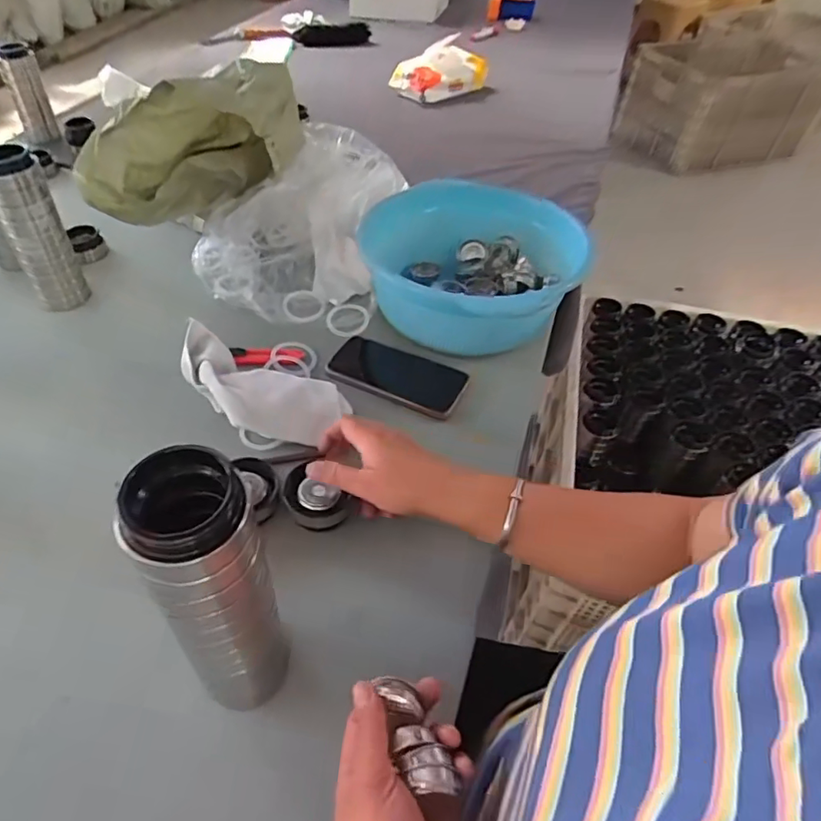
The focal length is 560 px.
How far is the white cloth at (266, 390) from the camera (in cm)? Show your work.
Edges: (185, 335), (351, 413)
Real span ~ 20.9 cm
Span in the image = sqrt((351 - 185)**2 + (413 - 335)**2) = 183 px
Distance = focal length * real span / span in the image = 560 * 20.9 / 183 = 64.0 cm
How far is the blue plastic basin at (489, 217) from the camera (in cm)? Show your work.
Edges: (358, 249), (592, 249)
Real span ~ 31.3 cm
Span in the image = 592 - 358 = 234 px
Distance = focal length * real span / span in the image = 560 * 31.3 / 234 = 74.9 cm
